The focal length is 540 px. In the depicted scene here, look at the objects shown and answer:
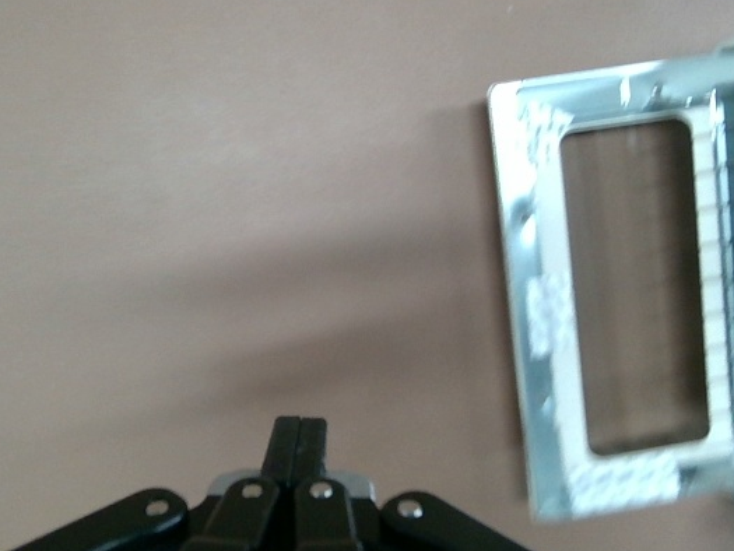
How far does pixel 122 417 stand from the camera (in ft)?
1.18

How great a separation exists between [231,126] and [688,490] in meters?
0.39

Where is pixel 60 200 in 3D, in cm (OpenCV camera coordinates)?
(-19.7, -4.8, 33.4)

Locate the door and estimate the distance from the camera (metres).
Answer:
[622,297], 0.401 metres

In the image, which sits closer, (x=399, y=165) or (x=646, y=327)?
(x=399, y=165)

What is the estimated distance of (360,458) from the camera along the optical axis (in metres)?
0.39

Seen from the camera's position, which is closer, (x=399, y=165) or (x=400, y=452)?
(x=399, y=165)

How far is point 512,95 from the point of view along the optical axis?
33.1 centimetres

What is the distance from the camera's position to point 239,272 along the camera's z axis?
35.7 cm

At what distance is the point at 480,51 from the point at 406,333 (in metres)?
0.20

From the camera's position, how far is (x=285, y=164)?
35.2 cm

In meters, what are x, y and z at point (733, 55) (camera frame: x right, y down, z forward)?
(0.228, -0.138, 0.339)

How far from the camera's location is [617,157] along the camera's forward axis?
38.6 cm

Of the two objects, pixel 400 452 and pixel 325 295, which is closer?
pixel 325 295

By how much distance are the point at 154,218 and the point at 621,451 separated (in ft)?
1.24

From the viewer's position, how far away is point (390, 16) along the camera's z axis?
0.35 meters

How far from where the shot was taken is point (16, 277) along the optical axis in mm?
336

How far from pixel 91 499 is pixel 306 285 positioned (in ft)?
0.68
